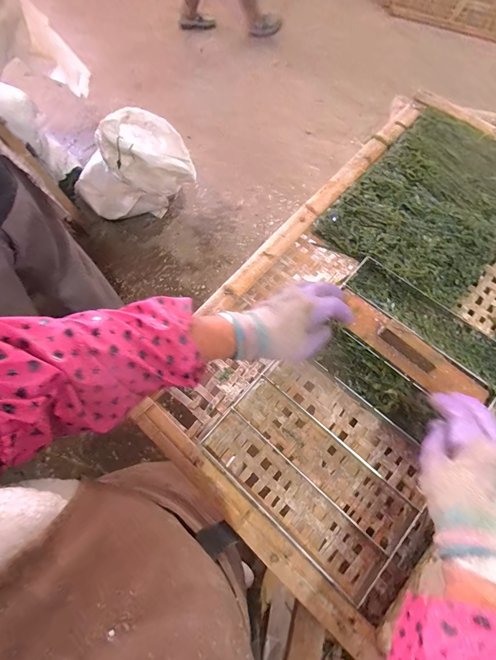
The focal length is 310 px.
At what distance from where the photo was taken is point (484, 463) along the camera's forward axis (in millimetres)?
259

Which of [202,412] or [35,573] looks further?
[202,412]

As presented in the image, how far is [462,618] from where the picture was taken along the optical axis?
21.5 cm

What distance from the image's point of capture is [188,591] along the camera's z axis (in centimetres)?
20.4

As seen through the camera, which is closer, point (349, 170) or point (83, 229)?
point (349, 170)

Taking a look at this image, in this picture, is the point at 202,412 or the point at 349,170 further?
the point at 349,170

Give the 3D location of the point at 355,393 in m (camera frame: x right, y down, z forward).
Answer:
(0.140, 0.082, 0.404)

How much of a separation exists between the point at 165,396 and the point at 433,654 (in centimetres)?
48.3

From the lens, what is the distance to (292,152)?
1656 millimetres

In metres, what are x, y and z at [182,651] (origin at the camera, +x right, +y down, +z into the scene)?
(-0.035, 0.171, 0.165)

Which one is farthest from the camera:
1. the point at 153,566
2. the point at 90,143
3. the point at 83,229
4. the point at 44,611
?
the point at 90,143

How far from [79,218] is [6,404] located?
1391 mm

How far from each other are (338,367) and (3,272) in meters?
0.664

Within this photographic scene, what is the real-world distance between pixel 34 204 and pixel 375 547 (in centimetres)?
85.7

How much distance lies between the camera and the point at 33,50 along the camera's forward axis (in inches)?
34.40

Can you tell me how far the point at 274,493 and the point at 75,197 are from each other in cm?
157.3

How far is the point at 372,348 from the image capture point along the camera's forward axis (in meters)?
0.419

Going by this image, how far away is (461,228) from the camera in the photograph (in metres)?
0.477

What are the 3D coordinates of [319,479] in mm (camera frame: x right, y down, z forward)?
(88, 186, 385)

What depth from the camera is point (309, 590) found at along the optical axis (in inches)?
13.40

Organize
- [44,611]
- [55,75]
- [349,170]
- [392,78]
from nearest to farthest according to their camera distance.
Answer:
[44,611] → [349,170] → [55,75] → [392,78]

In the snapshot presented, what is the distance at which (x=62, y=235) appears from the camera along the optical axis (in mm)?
798

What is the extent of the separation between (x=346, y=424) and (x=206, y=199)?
1356 mm
